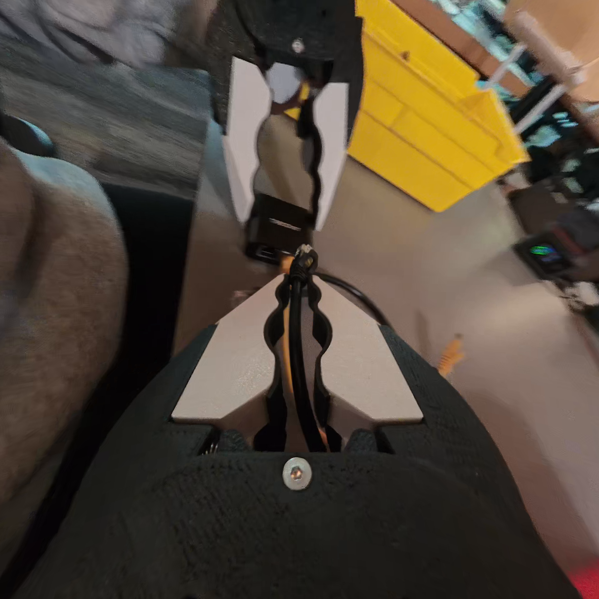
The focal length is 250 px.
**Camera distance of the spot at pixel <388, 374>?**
It's 0.076 meters away.

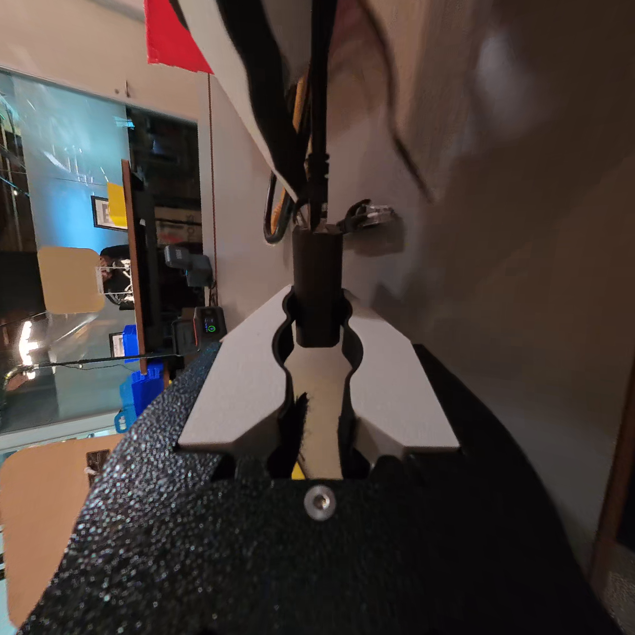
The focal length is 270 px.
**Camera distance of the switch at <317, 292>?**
It's 0.114 meters away.

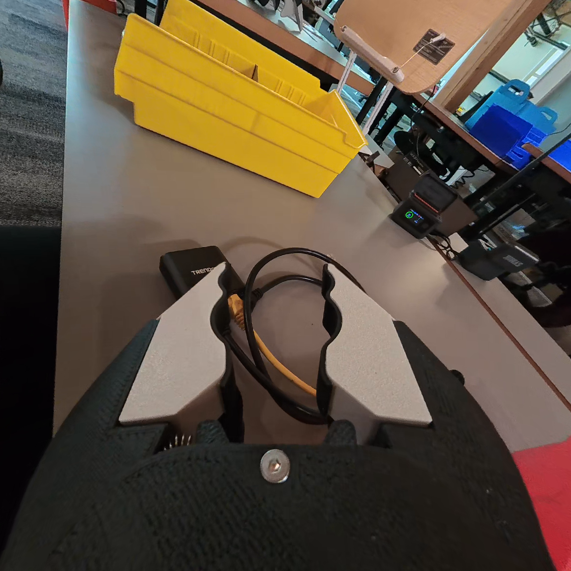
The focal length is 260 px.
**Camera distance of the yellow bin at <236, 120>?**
It's 0.310 meters away.

